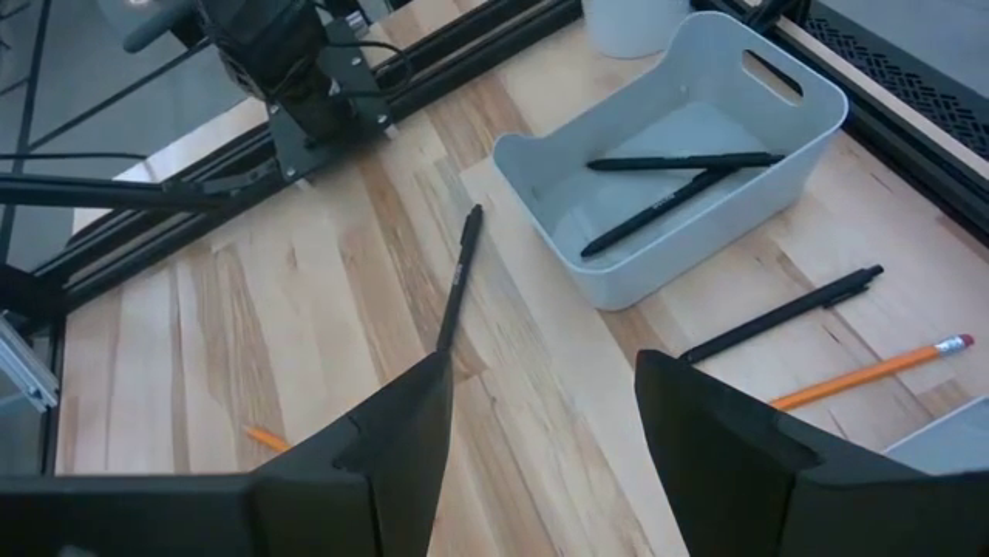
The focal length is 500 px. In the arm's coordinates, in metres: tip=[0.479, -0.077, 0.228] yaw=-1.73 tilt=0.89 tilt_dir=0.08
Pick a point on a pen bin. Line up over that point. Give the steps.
Pen bin: pixel (730, 98)
Going straight down, the gripper lands at: (620, 487)
Gap right in the image ≈ 0.116 m
Gap up in the image ≈ 0.273 m
Image right, in the arm's axes = (cos(yaw), sin(yaw)) = (cos(-1.73), sin(-1.73)) = (-0.159, -0.987)
Image up, in the arm's axes = (-sin(yaw), cos(yaw)) = (0.987, -0.159)
Move = gap right × image right + gap up × image up = 0.116 × (-0.159, -0.987) + 0.273 × (0.987, -0.159) = (0.251, -0.158) m
New position = tip + move = (0.479, -0.077) + (0.251, -0.158) = (0.730, -0.235) m
Distance to move = √(0.251² + (-0.158)²) = 0.297 m
Lined up before the move (within 0.02 m)? 0.297 ≥ 0.02, so no
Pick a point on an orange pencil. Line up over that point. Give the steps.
Orange pencil: pixel (952, 345)
Going straight down, the gripper lands at: (620, 487)
Gap right in the image ≈ 0.197 m
Gap up in the image ≈ 0.069 m
Image right, in the arm's axes = (cos(yaw), sin(yaw)) = (cos(-1.73), sin(-1.73)) = (-0.159, -0.987)
Image up, in the arm's axes = (-sin(yaw), cos(yaw)) = (0.987, -0.159)
Move = gap right × image right + gap up × image up = 0.197 × (-0.159, -0.987) + 0.069 × (0.987, -0.159) = (0.037, -0.205) m
New position = tip + move = (0.479, -0.077) + (0.037, -0.205) = (0.516, -0.282) m
Distance to move = √(0.037² + (-0.205)²) = 0.208 m
Lined up before the move (within 0.02 m)? 0.208 ≥ 0.02, so no
